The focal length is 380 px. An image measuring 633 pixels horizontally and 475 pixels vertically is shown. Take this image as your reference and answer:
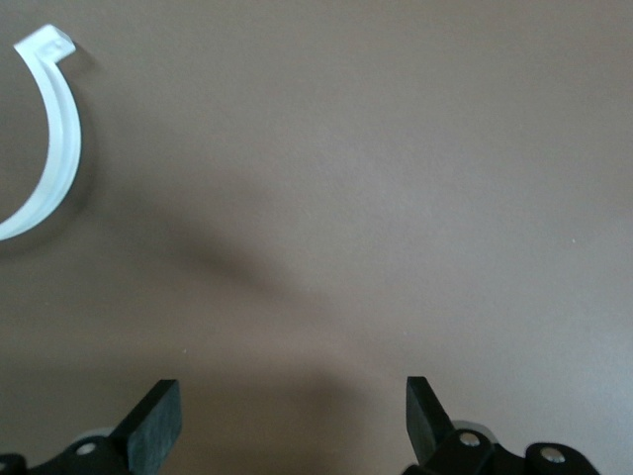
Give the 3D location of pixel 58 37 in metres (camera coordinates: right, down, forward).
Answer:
(-0.159, -0.125, 0.233)

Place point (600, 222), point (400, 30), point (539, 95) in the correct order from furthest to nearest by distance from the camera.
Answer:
point (600, 222), point (539, 95), point (400, 30)

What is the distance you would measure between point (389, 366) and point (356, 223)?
0.410 ft

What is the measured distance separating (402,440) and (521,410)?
0.114m

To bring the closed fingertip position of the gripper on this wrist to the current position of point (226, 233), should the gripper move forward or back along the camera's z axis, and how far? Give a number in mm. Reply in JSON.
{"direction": "forward", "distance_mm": 120}

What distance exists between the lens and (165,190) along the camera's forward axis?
273mm

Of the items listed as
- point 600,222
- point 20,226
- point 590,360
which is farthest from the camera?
point 590,360

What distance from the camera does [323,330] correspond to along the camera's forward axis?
1.008 feet

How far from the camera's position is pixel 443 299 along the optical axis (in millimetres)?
317

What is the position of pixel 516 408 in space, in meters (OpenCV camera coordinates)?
(0.179, 0.151, 0.345)

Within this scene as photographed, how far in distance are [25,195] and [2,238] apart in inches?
1.29

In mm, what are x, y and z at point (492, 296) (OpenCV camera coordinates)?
(145, 46, 322)

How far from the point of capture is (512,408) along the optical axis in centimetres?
34.4

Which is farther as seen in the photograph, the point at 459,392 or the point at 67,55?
the point at 459,392

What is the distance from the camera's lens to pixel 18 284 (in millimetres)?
271

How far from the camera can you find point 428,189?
299 millimetres

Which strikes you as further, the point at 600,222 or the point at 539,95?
the point at 600,222

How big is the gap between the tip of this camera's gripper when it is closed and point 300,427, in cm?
18.1

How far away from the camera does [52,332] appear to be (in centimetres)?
28.0

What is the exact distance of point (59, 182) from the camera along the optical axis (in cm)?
25.1

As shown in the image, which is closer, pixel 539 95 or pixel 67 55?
pixel 67 55

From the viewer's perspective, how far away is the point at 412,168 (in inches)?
11.58

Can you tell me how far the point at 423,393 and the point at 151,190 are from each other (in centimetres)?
22.7

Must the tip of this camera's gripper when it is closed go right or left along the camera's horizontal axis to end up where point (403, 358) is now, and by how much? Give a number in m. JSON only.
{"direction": "right", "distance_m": 0.080}

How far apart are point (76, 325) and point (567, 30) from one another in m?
0.432

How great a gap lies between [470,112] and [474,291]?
0.144m

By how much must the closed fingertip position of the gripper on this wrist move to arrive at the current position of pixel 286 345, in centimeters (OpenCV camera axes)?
(-1.6, 2.1, 14.1)
